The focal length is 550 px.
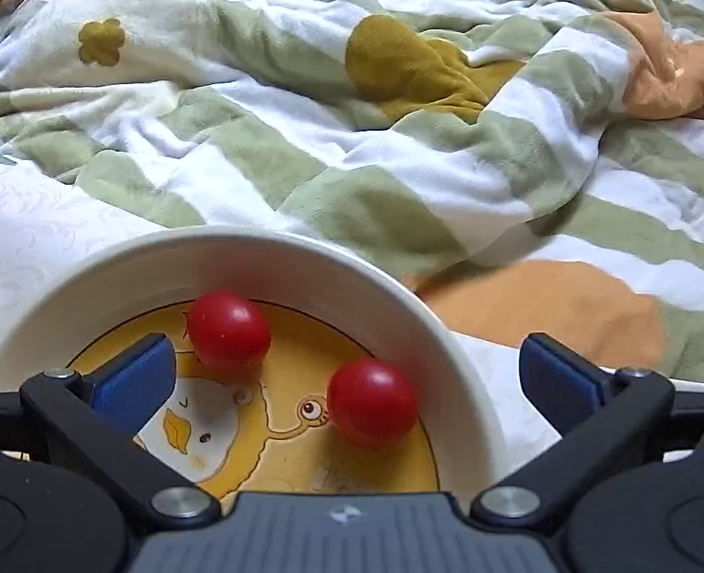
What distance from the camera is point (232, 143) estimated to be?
0.514 metres

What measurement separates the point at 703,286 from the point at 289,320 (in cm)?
38.0

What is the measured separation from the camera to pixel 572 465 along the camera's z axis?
0.225ft

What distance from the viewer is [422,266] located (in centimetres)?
41.9

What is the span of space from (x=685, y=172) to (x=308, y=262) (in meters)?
0.517

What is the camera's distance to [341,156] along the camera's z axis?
52.1 cm

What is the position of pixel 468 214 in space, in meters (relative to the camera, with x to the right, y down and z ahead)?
(0.089, -0.054, 0.420)

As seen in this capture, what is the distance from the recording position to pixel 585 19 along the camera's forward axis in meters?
0.571

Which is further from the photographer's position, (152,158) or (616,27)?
(616,27)

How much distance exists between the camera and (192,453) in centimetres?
19.9

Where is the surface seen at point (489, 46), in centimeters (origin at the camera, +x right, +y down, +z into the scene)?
(16.3, -27.5, 59.7)

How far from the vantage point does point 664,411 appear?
0.081 m

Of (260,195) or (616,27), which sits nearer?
(260,195)

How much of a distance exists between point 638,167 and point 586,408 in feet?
1.760

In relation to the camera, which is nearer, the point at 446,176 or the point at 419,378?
the point at 419,378

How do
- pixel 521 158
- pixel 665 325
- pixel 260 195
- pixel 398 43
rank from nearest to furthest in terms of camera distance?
pixel 665 325 → pixel 521 158 → pixel 260 195 → pixel 398 43

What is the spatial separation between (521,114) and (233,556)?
0.481 meters

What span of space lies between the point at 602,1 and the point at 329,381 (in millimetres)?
703

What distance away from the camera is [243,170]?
49.4 cm

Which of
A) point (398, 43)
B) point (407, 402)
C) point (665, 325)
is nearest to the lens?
point (407, 402)

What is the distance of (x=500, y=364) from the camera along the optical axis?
0.245 meters

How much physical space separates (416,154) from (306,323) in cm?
26.2

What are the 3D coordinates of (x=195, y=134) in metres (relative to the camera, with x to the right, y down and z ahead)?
(-0.158, -0.150, 0.532)
